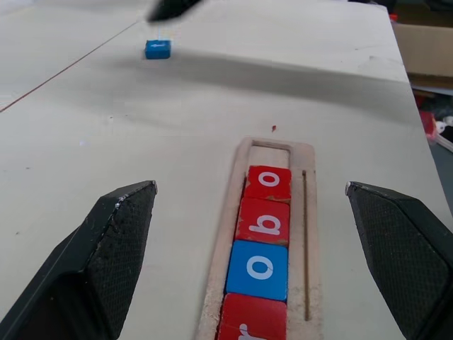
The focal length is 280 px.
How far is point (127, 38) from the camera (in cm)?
38.8
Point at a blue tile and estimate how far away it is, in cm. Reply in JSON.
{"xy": [158, 48], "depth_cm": 34.2}
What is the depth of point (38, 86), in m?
0.292
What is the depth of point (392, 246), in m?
0.075
